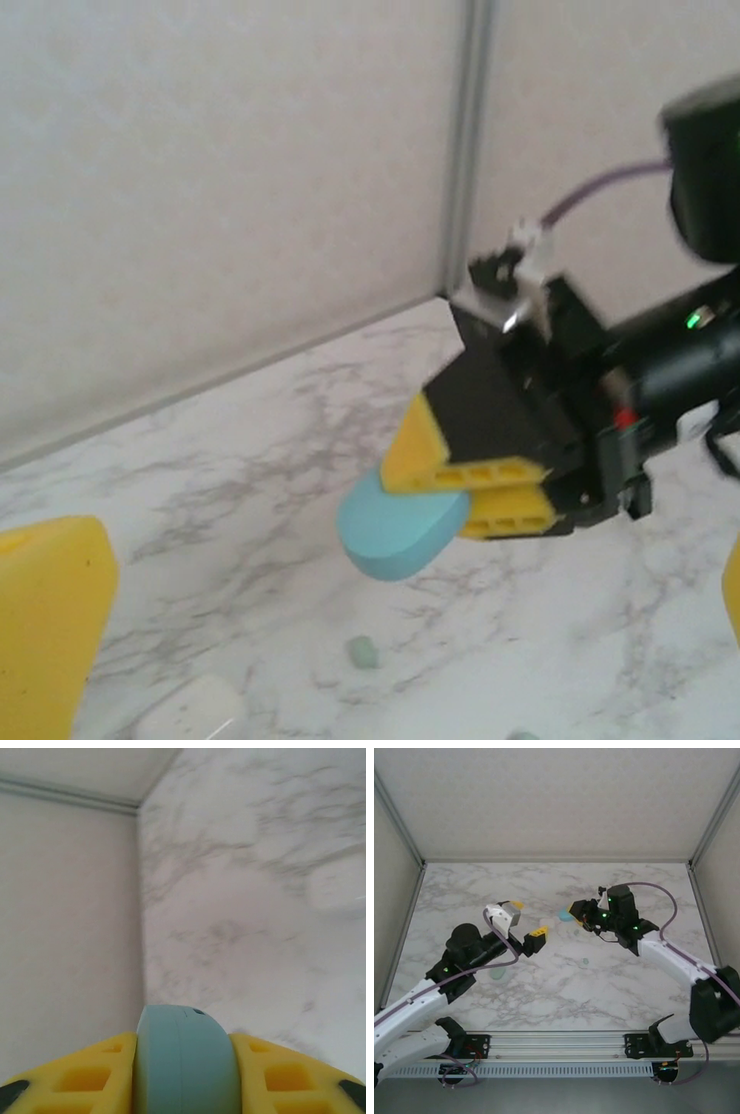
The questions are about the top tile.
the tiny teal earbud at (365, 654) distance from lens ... 40.3 cm.
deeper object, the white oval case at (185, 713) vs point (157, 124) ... Point (157, 124).
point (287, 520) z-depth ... 51.6 cm.
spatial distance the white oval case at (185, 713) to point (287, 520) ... 17.9 cm.
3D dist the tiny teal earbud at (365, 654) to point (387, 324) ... 49.4 cm.
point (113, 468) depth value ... 56.5 cm.
